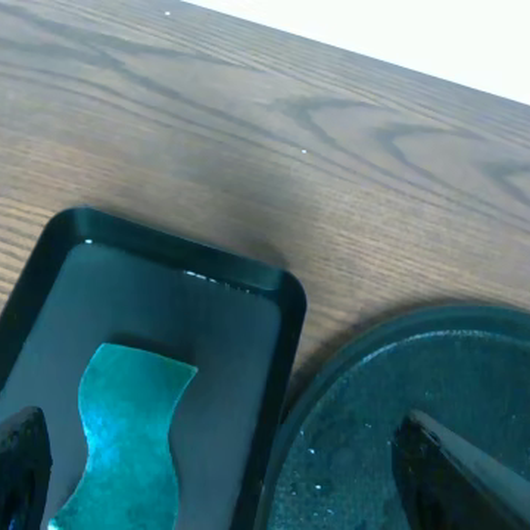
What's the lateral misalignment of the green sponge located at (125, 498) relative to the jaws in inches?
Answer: 2.2 left
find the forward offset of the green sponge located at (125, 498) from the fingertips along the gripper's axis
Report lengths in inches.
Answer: 4.7
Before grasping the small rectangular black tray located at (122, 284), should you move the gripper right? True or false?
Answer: false
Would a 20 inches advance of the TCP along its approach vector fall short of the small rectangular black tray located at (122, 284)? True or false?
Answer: false
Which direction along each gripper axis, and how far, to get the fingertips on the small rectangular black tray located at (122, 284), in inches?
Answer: 2.9 left, 3.9 down, 9.6 forward
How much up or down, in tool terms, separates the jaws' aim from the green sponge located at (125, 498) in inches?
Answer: 6.8 down
